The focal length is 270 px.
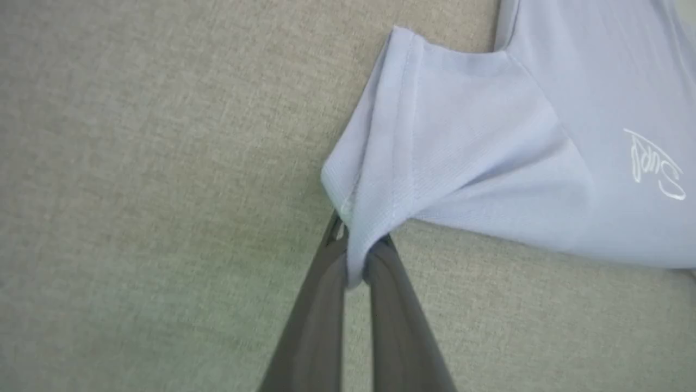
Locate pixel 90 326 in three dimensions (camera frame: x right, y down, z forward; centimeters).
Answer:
(-9.9, 5.4, 9.7)

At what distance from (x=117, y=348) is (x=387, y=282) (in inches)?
4.41

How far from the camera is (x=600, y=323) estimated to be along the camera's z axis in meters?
0.16

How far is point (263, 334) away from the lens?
0.365 feet

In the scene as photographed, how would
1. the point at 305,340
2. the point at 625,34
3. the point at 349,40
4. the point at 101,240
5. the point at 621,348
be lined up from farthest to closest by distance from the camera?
the point at 625,34
the point at 621,348
the point at 349,40
the point at 101,240
the point at 305,340

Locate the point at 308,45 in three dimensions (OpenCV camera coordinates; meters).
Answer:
(-0.019, -0.068, 0.127)

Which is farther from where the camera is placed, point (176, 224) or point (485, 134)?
point (485, 134)

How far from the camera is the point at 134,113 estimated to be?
105mm

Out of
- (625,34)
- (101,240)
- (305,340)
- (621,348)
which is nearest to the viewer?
(305,340)

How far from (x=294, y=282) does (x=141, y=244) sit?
2.44 inches

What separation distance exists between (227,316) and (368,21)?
155 millimetres

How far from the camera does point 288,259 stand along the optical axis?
4.52 inches

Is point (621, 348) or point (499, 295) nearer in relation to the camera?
point (499, 295)

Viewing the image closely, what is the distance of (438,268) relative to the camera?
5.23 inches

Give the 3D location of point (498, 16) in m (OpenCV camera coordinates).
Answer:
(0.095, -0.108, 0.164)

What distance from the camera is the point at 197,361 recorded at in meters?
0.11

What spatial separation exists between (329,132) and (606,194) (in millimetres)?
181

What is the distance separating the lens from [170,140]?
0.11m

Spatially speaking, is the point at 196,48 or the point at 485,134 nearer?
the point at 196,48

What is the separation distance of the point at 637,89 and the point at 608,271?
0.472 feet

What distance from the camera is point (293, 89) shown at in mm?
122

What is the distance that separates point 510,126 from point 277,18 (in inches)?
5.11

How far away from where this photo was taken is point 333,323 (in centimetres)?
6.0
